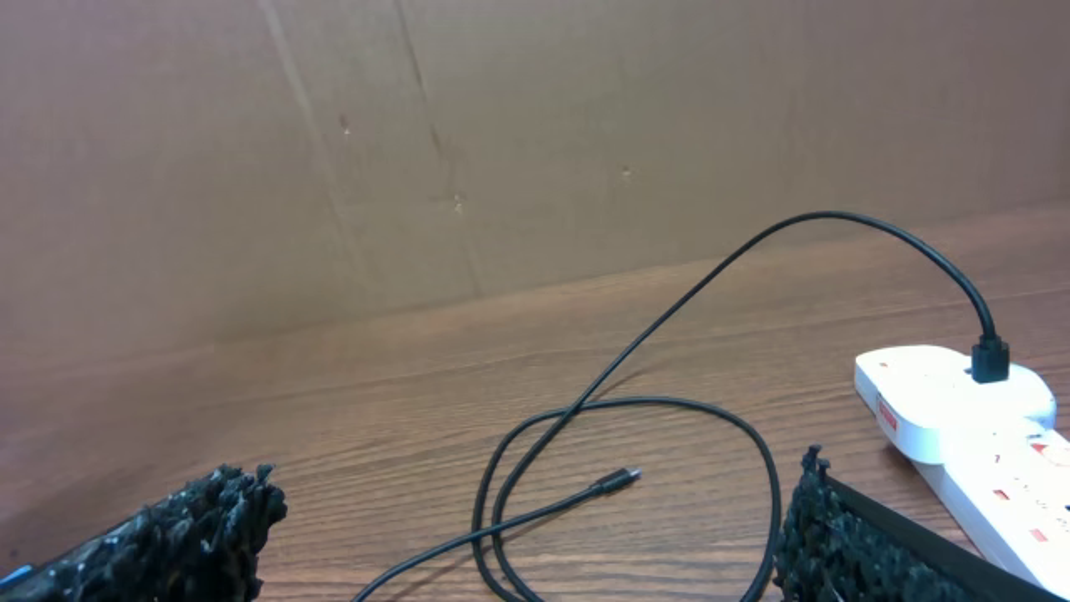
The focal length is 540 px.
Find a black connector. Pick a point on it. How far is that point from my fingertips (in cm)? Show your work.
Where the fingertips would meet: pixel (529, 498), depth ≈ 9.5 cm
Black connector: pixel (990, 370), depth ≈ 26.0 cm
Forward = object depth − fingertip depth = 26.0 − 9.5 = 16.5 cm
Right of the fingertips ≈ 22.4 cm
Down from the fingertips ≈ 0.0 cm
Total distance = √(forward² + right² + down²) = √(16.5² + 22.4² + 0.0²) = 27.8 cm
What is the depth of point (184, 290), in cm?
71.5
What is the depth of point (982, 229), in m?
0.52
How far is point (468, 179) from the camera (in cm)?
60.8
